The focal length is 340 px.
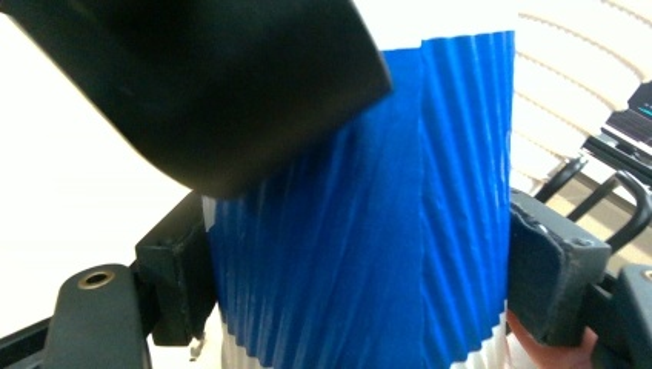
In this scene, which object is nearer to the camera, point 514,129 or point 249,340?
point 249,340

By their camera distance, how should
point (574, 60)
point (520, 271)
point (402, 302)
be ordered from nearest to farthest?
point (402, 302), point (520, 271), point (574, 60)

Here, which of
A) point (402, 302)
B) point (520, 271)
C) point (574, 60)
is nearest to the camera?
point (402, 302)

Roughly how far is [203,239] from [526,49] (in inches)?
6.69

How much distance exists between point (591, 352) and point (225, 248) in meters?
0.076

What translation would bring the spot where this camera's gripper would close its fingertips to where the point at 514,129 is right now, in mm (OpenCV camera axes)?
(86, -34, 54)

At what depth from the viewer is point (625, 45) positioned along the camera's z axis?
0.143 meters

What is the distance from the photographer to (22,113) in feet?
0.690

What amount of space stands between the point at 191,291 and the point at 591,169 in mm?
1603

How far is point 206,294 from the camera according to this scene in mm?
75

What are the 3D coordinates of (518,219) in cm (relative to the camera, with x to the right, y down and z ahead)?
(4.4, 0.8, 7.5)

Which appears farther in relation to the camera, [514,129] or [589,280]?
[514,129]

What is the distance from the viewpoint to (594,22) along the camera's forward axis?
0.473ft

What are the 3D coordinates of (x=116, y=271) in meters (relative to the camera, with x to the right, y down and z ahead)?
(-0.039, 0.016, 0.062)

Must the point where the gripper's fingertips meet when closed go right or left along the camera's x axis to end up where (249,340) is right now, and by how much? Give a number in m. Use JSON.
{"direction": "left", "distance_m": 0.023}

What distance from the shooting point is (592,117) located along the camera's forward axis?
0.160m

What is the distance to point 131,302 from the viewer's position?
5.5 centimetres

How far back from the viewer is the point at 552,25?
6.04 inches

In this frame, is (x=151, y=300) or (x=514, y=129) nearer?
(x=151, y=300)

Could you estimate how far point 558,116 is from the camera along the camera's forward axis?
6.29 inches

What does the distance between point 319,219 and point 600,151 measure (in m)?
1.217

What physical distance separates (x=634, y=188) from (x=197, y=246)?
8.07 inches

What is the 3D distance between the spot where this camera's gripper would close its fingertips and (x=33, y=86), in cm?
25.4

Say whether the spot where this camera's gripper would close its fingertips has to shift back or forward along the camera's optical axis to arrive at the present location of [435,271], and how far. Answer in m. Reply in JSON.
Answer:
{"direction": "back", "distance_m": 0.061}

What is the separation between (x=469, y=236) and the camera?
0.173ft

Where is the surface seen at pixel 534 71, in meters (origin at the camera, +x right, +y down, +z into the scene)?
(0.100, -0.054, 0.159)
